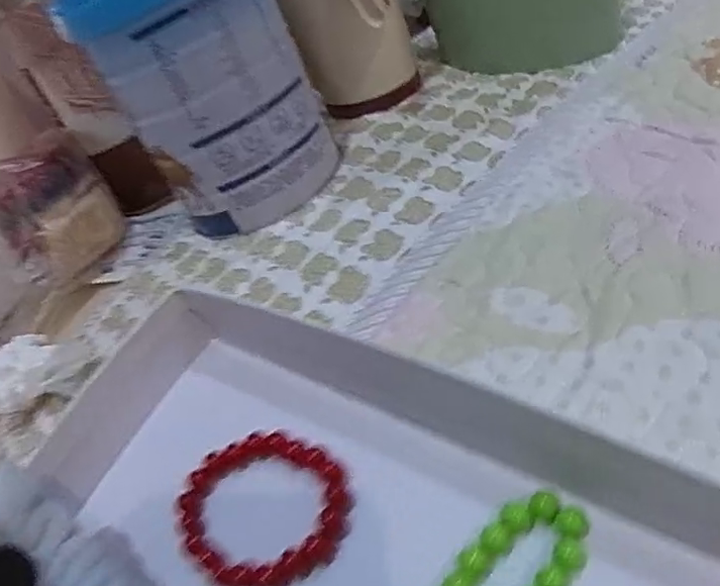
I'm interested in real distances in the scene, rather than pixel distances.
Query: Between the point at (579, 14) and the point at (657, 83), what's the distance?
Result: 0.069 m
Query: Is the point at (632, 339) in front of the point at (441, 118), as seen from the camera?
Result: yes
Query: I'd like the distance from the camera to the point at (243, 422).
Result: 0.238 m
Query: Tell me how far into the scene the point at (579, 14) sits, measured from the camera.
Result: 0.353 m
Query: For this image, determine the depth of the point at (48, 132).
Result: 0.379 m
